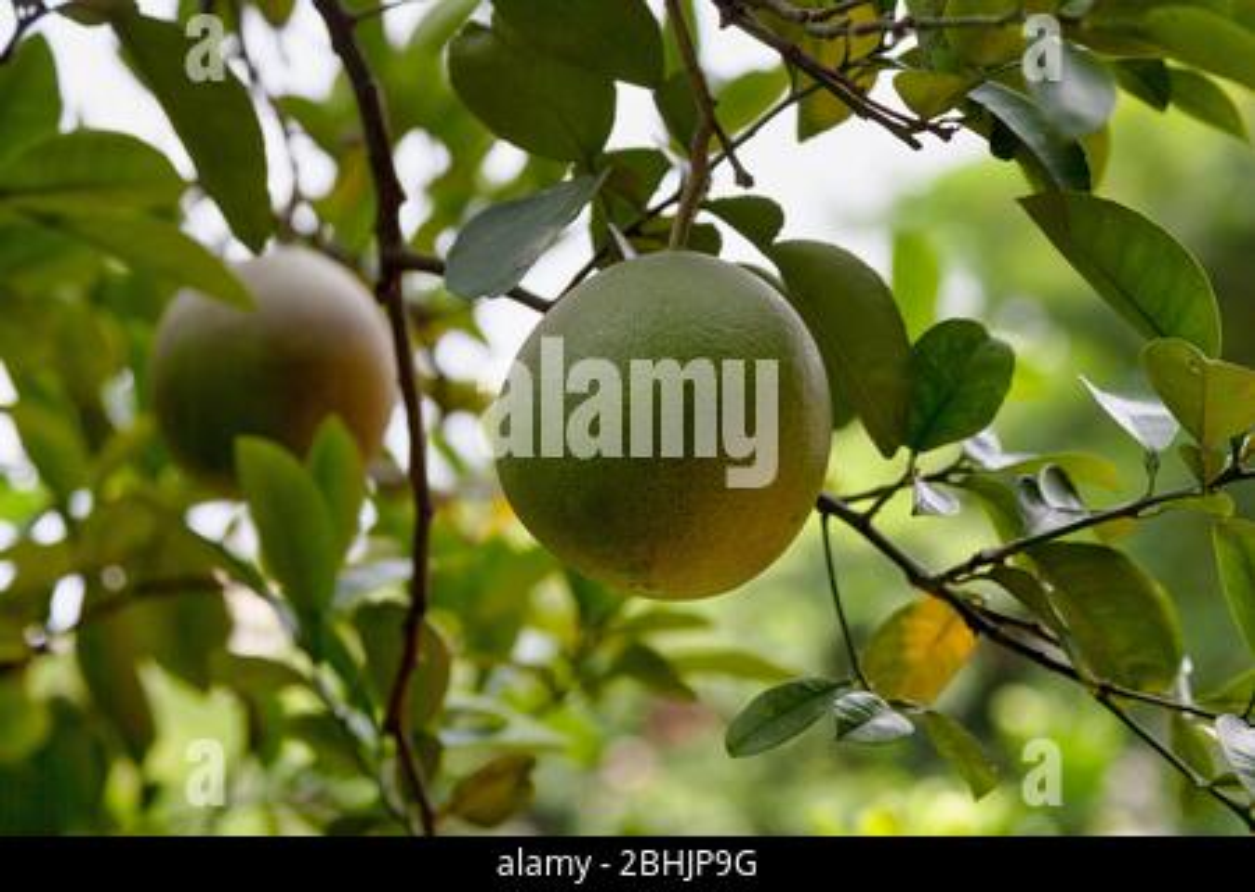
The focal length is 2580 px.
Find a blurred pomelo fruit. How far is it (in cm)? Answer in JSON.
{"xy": [271, 363], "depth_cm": 125.5}
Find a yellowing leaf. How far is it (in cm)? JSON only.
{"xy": [918, 650], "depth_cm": 108.6}
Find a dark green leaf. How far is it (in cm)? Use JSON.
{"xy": [151, 249], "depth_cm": 119.0}
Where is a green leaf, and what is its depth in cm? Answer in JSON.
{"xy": [207, 124], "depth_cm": 99.9}
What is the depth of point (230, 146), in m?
0.995
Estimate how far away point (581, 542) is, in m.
0.889
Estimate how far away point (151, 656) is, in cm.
140.2
